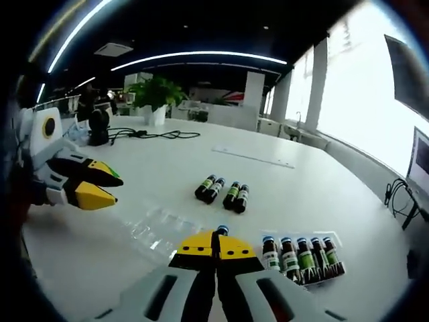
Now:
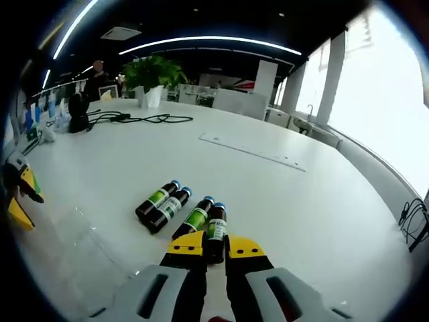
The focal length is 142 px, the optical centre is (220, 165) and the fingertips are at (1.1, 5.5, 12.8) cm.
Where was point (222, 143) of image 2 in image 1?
[231, 152]
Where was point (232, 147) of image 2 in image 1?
[240, 155]
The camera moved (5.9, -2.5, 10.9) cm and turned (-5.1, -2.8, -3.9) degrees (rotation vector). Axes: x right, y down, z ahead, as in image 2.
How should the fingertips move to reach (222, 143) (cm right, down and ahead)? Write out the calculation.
In image 1: (231, 152)
Lens distortion: small
Corrected for the turn = (231, 152) rotated by (5.1, 2.8, 3.9) degrees = (239, 140)
Disparity in x = 239 - 222 = 17 px
Pixels from centre = 239 - 220 = 19 px
Depth = (focal length * move right - pixels from centre * move ahead) / disparity = (142 * 5.9 - 19 * 10.9) / 17 = (837.8 - 207.1) / 17 = 630.7 / 17 = 37.1 cm
Right of the camera ~ 0.4 cm
Down from the camera ~ -5.9 cm
From the fingertips = (right, down, depth) - fingertips = (0.4, -5.9, 37.1) - (1.1, 5.5, 12.8) = (-0.7, -11.4, 24.3) cm
If I closed now, would that point be between the fingertips? no
